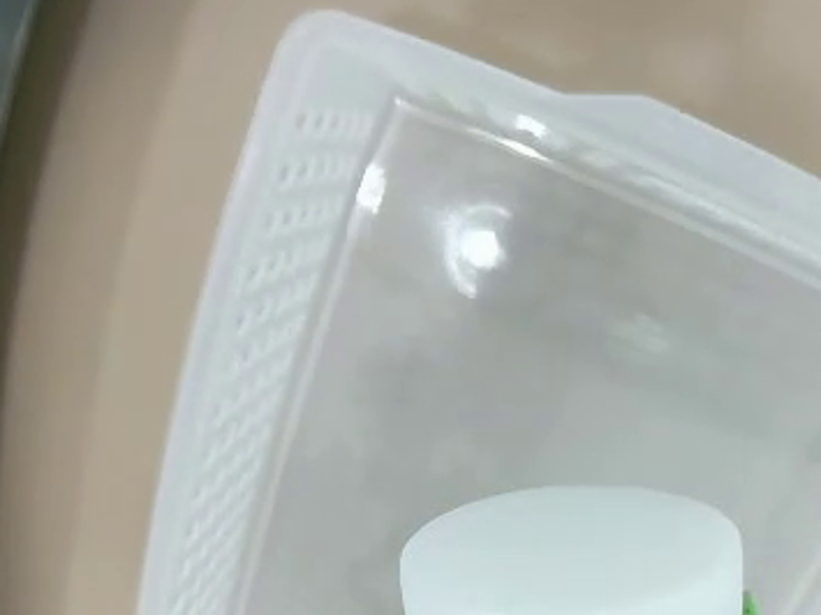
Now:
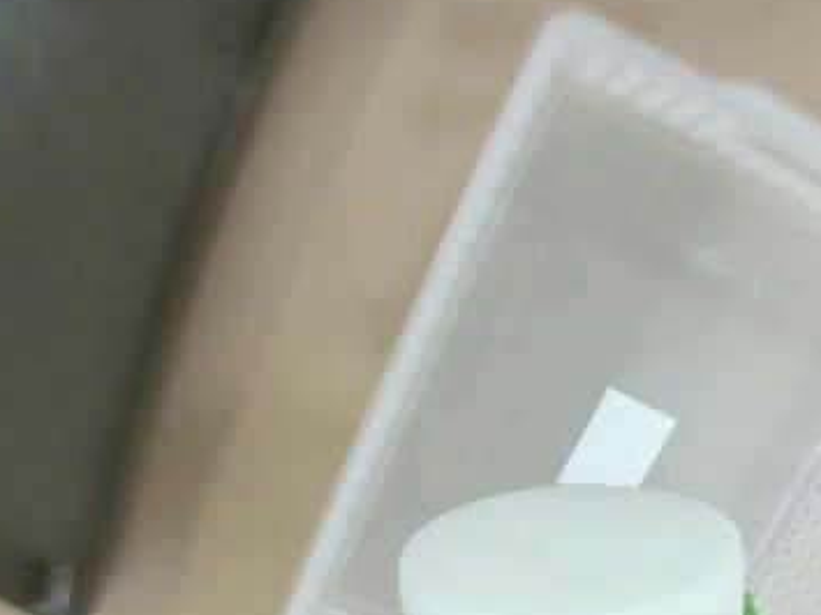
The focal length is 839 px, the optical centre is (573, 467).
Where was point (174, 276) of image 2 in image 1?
out of view
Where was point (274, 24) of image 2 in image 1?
[32, 72]
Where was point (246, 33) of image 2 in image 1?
[4, 89]
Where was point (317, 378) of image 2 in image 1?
[149, 513]
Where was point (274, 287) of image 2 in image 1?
[80, 407]
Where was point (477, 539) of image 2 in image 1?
moved
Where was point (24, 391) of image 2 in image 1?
out of view
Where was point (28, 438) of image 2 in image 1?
out of view
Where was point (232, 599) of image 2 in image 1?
out of view
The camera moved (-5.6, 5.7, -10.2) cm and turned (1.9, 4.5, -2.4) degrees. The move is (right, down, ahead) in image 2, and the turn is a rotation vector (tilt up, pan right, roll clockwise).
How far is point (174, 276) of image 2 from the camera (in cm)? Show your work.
Same point in image 1: out of view, so can't triangulate
Depth ≈ 32.9 cm
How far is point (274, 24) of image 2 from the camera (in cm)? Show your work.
Same point in image 1: (32, 72)
Lens distortion: too large to triangulate
Depth ≈ 29.3 cm
